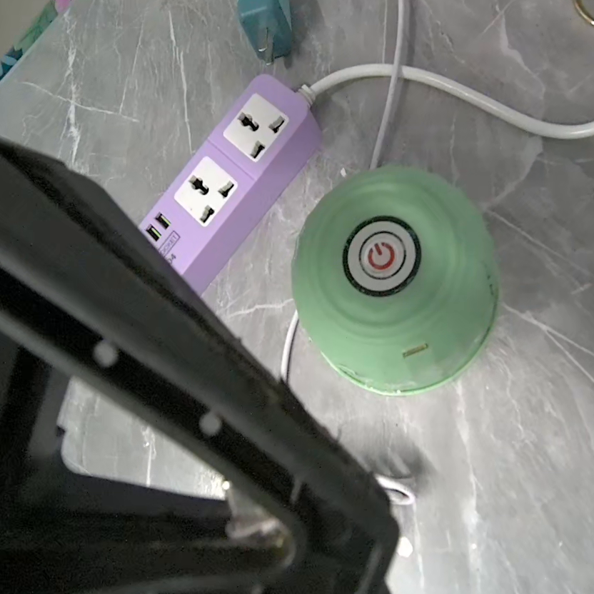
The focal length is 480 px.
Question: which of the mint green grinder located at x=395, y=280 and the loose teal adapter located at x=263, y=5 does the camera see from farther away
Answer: The loose teal adapter.

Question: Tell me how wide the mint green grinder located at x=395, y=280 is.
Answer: 7.8cm.

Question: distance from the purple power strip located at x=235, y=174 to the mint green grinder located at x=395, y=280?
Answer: 16.5cm.

